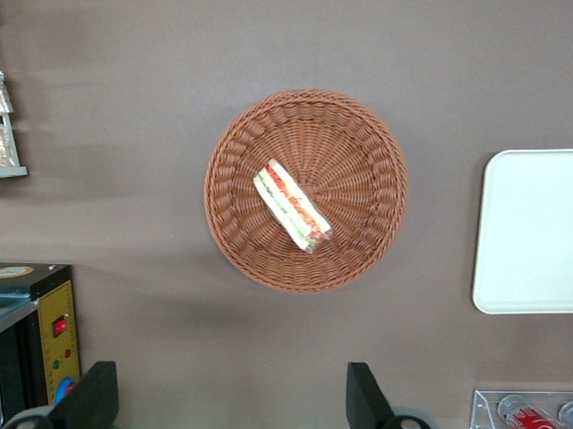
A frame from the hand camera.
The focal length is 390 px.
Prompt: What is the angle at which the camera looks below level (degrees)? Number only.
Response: 82

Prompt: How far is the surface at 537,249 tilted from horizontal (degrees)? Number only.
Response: 0

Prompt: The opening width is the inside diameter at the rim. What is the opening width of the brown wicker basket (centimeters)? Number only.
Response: 27.5

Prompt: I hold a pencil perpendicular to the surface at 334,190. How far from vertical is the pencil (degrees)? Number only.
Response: 2

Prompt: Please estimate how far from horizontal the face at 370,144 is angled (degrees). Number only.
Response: 58

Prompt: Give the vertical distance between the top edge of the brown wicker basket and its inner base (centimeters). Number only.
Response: 4.3

